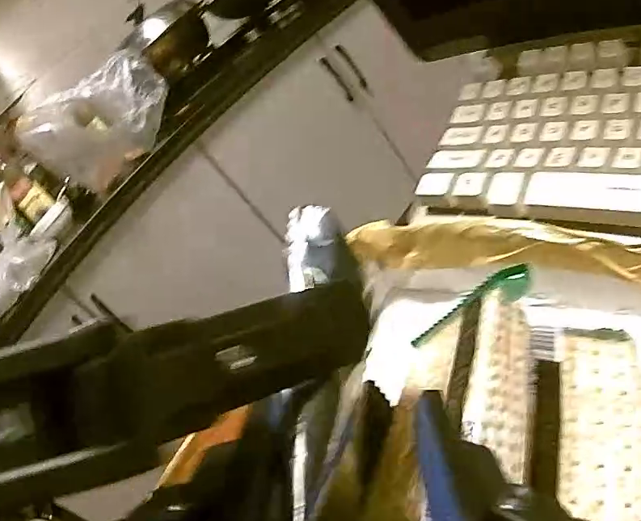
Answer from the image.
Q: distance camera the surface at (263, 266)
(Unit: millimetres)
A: 1032
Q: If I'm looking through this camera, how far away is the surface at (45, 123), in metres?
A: 0.742
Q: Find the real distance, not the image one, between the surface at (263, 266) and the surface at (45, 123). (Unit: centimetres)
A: 52.2
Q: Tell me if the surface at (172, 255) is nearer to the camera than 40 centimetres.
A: no
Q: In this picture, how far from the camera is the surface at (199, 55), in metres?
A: 1.125
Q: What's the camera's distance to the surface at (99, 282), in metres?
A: 0.850
